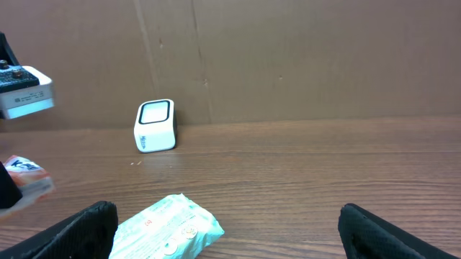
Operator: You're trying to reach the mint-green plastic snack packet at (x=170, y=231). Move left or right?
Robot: left
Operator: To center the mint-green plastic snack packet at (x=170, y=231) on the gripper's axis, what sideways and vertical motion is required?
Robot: left by 0.047 metres, down by 0.083 metres
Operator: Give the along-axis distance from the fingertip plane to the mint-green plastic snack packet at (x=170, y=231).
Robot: approx. 0.065 metres
